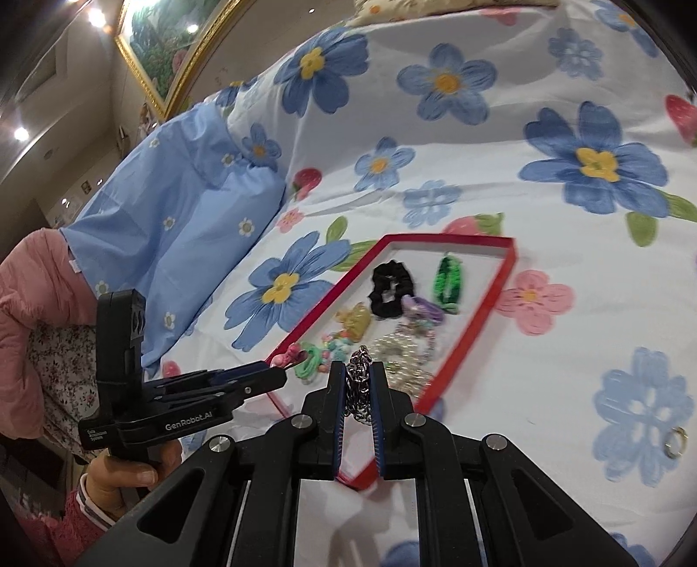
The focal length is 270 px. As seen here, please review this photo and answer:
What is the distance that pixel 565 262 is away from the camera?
21.8 centimetres

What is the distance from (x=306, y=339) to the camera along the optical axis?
1.158 feet

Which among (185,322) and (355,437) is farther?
(185,322)

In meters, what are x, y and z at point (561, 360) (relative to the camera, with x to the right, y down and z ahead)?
(0.169, 0.050, 0.167)

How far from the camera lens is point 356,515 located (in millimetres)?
141

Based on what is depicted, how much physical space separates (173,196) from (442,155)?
2.589ft

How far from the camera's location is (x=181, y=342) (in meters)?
0.538

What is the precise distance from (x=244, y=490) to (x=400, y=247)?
379 millimetres

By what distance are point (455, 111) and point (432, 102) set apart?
0.045 metres

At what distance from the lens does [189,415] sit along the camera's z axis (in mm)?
133

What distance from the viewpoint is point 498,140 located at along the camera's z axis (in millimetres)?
366

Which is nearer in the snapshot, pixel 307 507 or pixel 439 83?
pixel 307 507

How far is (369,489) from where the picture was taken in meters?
0.171

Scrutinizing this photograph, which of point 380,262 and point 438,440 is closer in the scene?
point 438,440

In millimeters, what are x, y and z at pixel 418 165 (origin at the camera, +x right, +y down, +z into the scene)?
(122, -253, 456)

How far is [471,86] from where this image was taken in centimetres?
32.7

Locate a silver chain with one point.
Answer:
[357,384]

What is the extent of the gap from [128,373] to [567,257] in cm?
40.0
